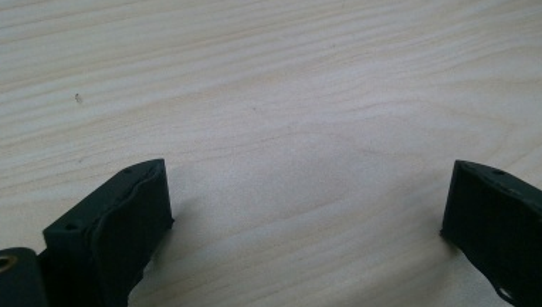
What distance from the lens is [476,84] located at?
4.81 inches

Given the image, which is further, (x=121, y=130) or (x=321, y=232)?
(x=121, y=130)

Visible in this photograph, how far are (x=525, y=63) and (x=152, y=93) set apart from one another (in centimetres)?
15.6

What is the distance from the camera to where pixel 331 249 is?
0.094 meters

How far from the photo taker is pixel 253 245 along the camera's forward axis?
0.096 metres

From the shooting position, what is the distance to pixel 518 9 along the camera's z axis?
0.469 ft

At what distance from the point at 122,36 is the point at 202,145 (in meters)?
0.072

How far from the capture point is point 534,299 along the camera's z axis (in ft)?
0.200

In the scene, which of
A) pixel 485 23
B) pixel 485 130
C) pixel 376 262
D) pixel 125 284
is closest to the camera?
pixel 125 284

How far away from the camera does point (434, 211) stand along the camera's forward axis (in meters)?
0.098

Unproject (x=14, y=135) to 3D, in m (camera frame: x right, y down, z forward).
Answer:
(-0.097, -0.007, 0.119)

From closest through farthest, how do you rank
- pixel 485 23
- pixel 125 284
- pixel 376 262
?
pixel 125 284 < pixel 376 262 < pixel 485 23

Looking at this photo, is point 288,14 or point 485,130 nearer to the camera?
point 485,130

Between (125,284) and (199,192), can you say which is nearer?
(125,284)

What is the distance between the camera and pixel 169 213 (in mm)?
96

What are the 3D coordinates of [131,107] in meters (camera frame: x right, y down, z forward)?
(-0.055, -0.018, 0.123)

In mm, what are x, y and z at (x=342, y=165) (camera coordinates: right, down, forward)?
(25, 4, 107)

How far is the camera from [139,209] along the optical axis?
0.074 m

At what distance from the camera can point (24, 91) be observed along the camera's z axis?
0.129 m

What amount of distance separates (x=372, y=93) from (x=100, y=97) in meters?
0.109

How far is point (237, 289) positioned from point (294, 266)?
18 mm

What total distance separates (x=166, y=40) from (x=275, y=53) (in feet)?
0.163
